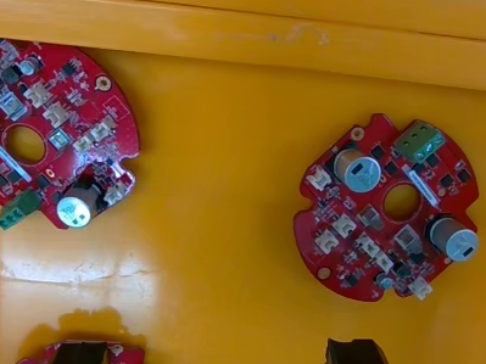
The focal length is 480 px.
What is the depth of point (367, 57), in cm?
14.5
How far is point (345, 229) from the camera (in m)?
0.222
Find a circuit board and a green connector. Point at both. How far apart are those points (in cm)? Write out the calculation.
Circuit board: pixel (348, 244), depth: about 22.5 cm
Green connector: pixel (26, 203), depth: about 21.8 cm
Difference across the image: about 15.0 cm
Depth difference = 22.5 - 21.8 = 0.7 cm
Total distance = sqrt(difference across the image^2 + depth difference^2) = sqrt(15.0^2 + 0.7^2) = 15.0 cm
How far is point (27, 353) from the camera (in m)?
0.264
